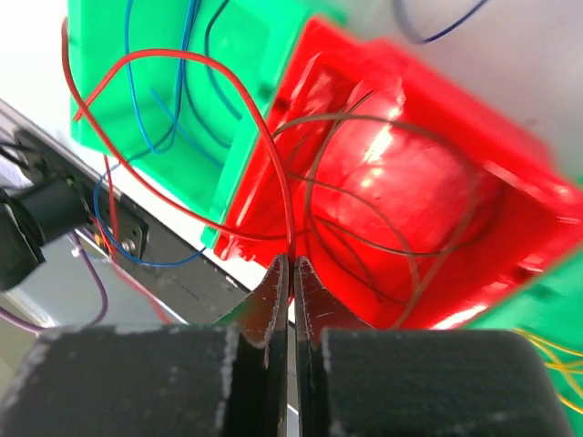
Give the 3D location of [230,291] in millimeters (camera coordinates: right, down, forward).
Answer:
(-63, 77, 360)

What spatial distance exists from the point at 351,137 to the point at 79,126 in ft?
0.554

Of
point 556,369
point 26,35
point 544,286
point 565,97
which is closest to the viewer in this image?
point 544,286

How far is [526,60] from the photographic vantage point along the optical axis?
0.534 feet

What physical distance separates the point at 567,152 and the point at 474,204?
0.163 ft

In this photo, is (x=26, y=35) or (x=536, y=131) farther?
(x=26, y=35)

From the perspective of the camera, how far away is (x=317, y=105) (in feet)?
0.540

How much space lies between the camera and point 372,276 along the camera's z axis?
0.262 m

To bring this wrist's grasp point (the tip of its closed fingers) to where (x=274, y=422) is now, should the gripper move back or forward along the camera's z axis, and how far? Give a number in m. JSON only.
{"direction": "back", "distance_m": 0.082}

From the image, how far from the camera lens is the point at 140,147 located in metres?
0.268

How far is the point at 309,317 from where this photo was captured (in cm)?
8.1

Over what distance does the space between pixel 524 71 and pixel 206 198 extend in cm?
20.8

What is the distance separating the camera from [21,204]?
0.339 meters

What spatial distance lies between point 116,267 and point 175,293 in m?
0.102

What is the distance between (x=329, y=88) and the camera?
16.1 cm

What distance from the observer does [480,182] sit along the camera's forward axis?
7.65 inches

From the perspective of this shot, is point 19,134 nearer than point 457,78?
No

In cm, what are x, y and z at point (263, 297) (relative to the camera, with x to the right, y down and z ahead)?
(-0.8, 2.2, 9.6)

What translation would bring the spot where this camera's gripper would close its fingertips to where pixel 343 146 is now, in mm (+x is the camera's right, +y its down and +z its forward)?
(34, -61, 75)

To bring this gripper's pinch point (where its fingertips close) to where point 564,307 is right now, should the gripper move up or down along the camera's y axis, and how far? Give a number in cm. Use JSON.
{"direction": "down", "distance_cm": 3.7}

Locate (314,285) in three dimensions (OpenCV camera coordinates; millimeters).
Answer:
(7, 21, 104)

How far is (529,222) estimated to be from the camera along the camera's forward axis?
134mm

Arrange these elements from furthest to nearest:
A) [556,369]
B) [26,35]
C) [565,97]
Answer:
[26,35] > [556,369] > [565,97]

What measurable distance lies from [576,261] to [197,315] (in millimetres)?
368

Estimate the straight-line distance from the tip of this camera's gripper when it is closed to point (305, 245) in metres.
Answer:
0.113

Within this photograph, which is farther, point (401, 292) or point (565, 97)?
point (401, 292)

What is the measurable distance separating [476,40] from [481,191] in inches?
3.06
